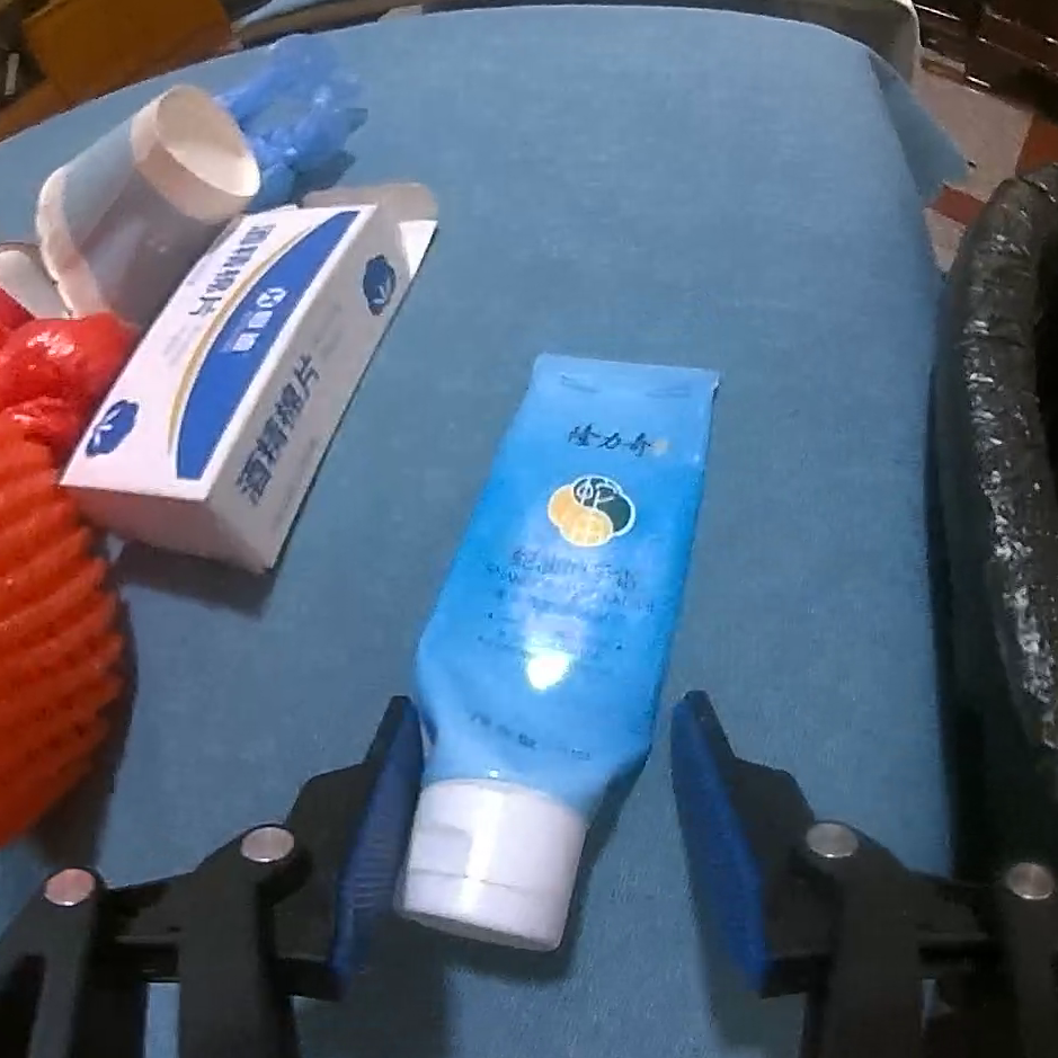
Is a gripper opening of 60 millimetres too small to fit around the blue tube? No.
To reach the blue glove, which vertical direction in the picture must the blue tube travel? Up.
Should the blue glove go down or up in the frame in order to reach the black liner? Down.
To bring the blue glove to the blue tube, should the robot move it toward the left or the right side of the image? Right.
